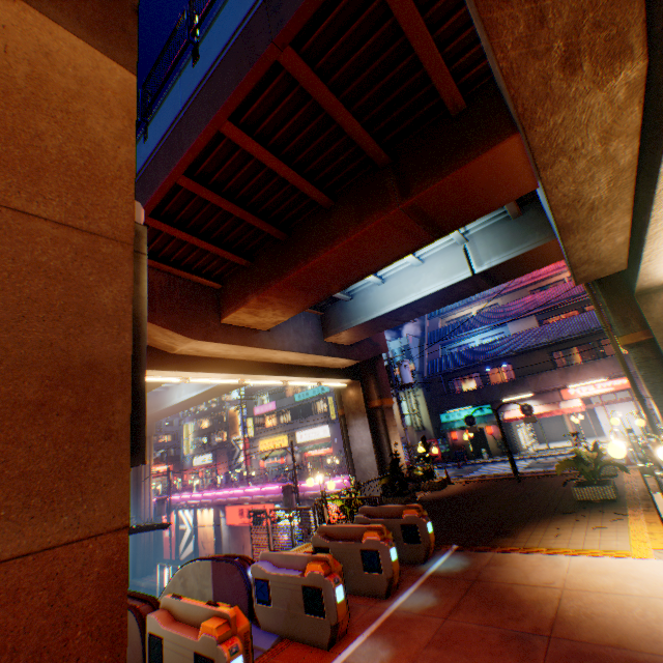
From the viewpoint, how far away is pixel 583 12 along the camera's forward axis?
3781 millimetres

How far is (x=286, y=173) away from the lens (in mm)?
7680

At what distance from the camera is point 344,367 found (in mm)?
18219

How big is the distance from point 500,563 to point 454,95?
965 cm

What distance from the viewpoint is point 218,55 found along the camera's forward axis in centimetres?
648

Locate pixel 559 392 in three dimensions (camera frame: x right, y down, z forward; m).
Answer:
(16.66, 4.42, 24.17)

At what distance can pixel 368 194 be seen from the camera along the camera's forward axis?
8078mm

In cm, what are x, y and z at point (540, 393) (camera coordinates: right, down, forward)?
(1574, 465, 2500)

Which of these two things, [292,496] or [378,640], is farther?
[292,496]

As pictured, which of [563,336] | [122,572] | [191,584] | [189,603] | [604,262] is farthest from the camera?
[563,336]

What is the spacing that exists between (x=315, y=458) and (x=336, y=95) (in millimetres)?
39891

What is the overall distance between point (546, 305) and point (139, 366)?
3062 centimetres

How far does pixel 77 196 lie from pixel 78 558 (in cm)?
181

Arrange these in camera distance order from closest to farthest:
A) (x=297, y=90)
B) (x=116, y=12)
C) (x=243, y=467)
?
(x=116, y=12) < (x=297, y=90) < (x=243, y=467)

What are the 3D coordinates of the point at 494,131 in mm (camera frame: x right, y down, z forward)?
(3101, -3810, 6301)

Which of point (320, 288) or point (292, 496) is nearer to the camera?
point (320, 288)

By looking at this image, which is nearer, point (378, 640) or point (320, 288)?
point (378, 640)

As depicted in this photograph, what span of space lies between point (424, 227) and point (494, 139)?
240 cm

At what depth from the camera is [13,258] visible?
5.07 feet

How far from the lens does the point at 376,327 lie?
15344mm

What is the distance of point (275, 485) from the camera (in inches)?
1055

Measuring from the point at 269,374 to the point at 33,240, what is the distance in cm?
1291

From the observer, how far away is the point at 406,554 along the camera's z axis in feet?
26.6
